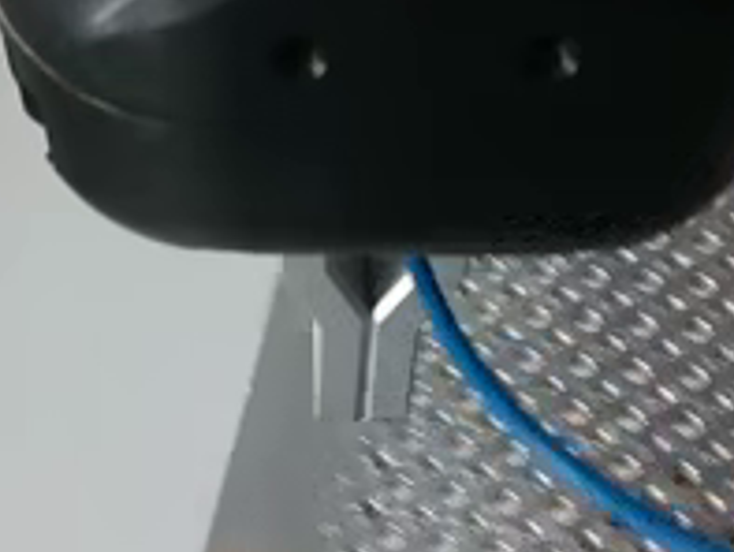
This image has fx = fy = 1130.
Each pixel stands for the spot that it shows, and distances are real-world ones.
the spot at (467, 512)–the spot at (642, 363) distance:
8.9cm
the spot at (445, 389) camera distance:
44.9cm
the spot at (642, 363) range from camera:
44.3cm
